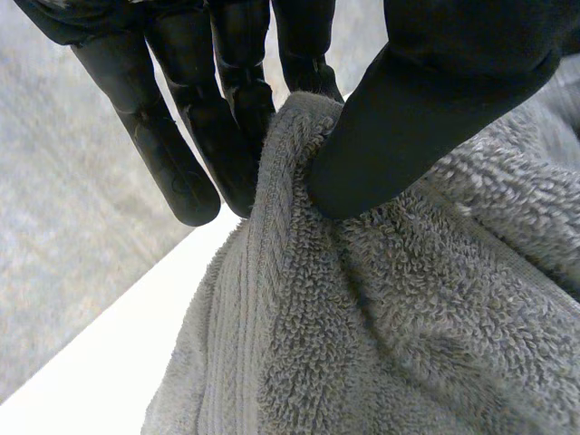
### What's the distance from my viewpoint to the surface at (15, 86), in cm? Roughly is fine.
Maybe 48 centimetres.

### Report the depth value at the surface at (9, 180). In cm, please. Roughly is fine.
The depth is 48 centimetres.

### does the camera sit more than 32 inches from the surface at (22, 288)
No.

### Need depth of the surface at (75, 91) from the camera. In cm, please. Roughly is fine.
Roughly 53 centimetres.

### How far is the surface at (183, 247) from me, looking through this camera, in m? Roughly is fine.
Estimated at 0.62 metres.

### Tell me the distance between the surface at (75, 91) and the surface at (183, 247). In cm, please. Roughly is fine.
It's about 29 centimetres.

